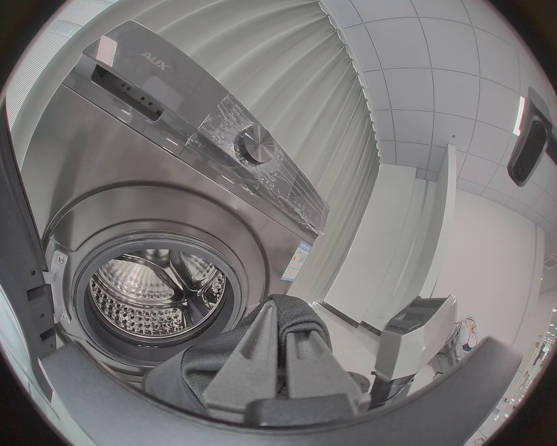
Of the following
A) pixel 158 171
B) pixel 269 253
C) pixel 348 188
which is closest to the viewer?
pixel 158 171

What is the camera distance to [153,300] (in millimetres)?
399

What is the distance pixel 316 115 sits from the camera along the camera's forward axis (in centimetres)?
96.6

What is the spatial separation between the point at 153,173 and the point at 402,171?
326.7 centimetres

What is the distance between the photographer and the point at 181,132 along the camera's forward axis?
14.2 centimetres

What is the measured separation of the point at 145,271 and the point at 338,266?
7.584 feet

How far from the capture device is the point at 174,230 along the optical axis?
0.184 meters

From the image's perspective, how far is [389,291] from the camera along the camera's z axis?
1.830m

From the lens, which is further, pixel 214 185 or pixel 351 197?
pixel 351 197

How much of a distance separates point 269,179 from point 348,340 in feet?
6.561

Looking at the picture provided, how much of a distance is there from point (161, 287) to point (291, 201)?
0.532m

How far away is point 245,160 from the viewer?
0.671 feet

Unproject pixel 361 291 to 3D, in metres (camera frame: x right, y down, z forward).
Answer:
(1.264, 1.046, 1.990)

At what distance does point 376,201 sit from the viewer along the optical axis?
2298mm

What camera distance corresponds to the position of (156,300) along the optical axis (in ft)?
1.346

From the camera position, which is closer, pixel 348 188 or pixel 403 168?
pixel 348 188

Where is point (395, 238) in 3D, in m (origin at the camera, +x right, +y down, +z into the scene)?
(1.827, 0.252, 1.970)

